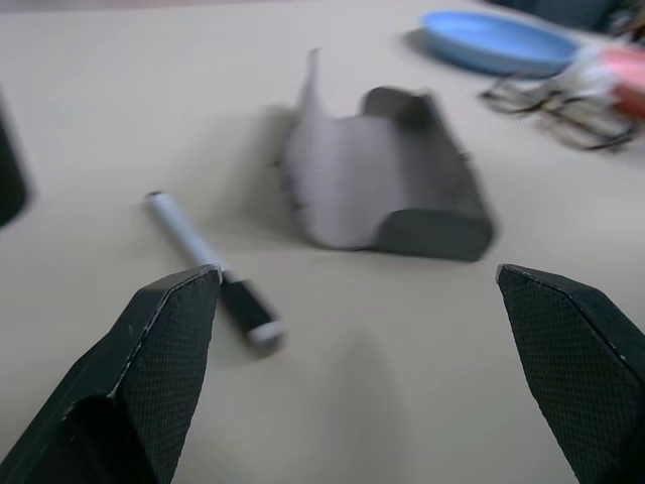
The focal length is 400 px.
From the camera, how far is point (575, 84)? Roughly is fine. Answer in a sentence.
Point (575, 84) has a depth from the camera of 0.37 meters.
Identify whichever of point (610, 308) and point (530, 125) lies farther from the camera. Answer in a sentence.
Between point (610, 308) and point (530, 125), the greater distance from the camera belongs to point (530, 125).
Looking at this photo, what's the depth of point (257, 346)? Roughly is fine. Answer in a sentence.
The camera is separated from point (257, 346) by 0.14 meters.
